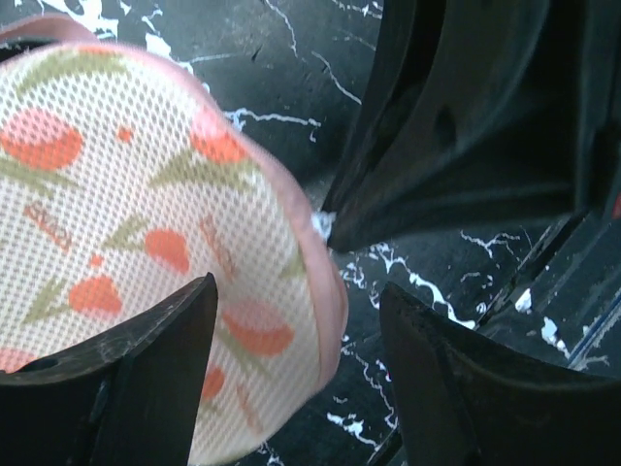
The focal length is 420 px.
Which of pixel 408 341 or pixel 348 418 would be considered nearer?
pixel 408 341

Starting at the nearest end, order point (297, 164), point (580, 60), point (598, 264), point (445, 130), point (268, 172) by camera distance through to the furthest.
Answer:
1. point (580, 60)
2. point (445, 130)
3. point (268, 172)
4. point (297, 164)
5. point (598, 264)

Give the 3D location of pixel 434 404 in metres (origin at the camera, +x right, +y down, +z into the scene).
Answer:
(0.025, 0.035, 0.084)

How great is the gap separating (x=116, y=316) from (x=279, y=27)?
0.523ft

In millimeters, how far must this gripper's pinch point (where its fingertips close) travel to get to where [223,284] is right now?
26

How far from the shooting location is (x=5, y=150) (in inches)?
5.64

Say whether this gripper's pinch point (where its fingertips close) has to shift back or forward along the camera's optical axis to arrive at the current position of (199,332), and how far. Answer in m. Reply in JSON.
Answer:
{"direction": "back", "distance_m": 0.025}

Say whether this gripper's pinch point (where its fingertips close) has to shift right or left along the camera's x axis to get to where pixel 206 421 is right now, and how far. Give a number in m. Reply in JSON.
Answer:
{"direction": "left", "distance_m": 0.036}

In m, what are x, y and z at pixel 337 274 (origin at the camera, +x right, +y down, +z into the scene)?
(0.009, 0.015, 0.149)

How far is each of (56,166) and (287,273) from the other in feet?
0.30

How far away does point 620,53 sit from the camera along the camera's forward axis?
0.06 metres

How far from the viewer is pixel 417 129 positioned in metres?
0.10

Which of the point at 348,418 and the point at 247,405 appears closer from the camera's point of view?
the point at 247,405

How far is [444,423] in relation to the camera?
0.08 m

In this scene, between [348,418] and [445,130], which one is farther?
[348,418]

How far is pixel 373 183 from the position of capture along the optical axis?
11.9cm

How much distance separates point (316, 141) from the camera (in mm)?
227

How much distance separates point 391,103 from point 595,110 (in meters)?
0.05

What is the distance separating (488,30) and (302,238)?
0.287 ft

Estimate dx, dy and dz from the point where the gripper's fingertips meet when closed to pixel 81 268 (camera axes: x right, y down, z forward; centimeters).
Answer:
(-8.5, -0.6, 1.3)

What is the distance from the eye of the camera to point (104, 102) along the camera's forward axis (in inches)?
5.51

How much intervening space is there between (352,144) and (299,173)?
100 millimetres

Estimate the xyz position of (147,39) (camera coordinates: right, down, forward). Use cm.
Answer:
(-7.9, -9.4, 20.1)

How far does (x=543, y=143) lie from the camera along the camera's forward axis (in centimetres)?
10.8

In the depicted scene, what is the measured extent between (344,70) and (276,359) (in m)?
0.16

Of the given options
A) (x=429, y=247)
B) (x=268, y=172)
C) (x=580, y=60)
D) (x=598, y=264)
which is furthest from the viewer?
(x=598, y=264)

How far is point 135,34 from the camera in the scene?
0.20 metres
